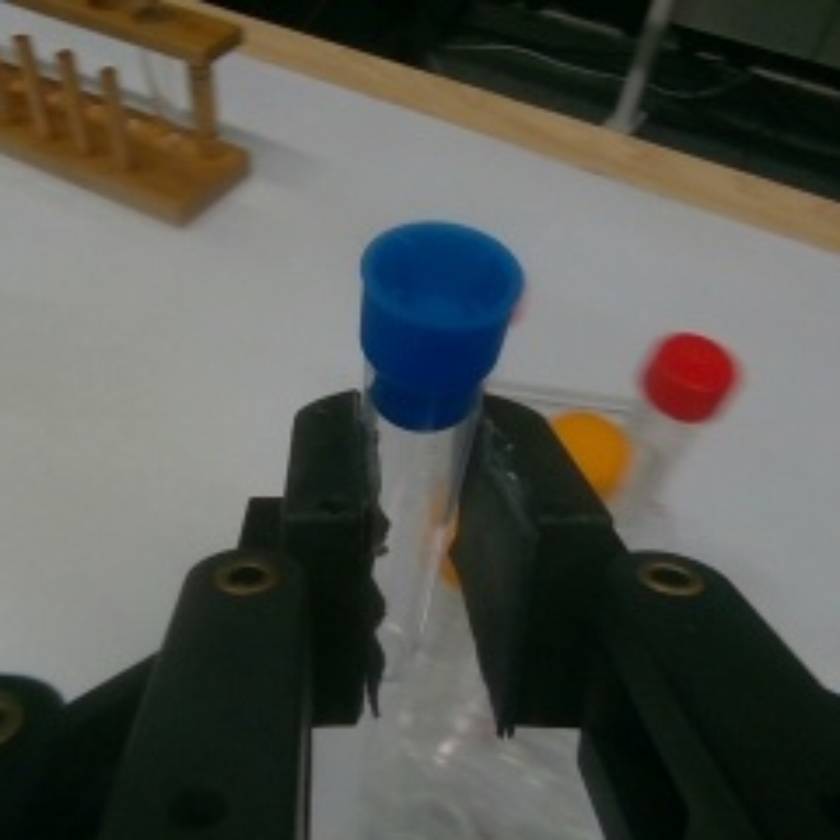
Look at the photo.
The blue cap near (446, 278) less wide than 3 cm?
Yes
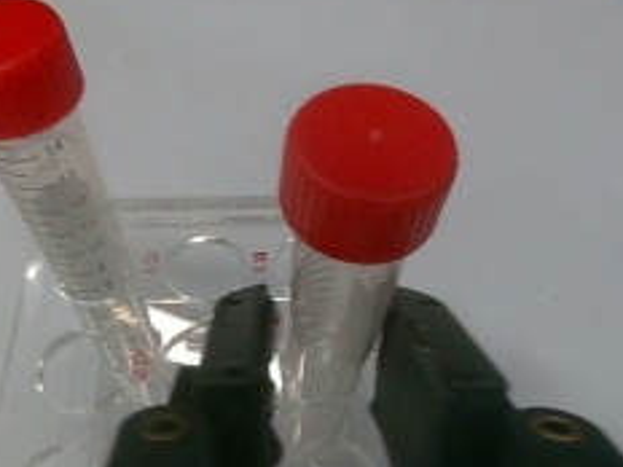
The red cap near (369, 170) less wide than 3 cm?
Yes
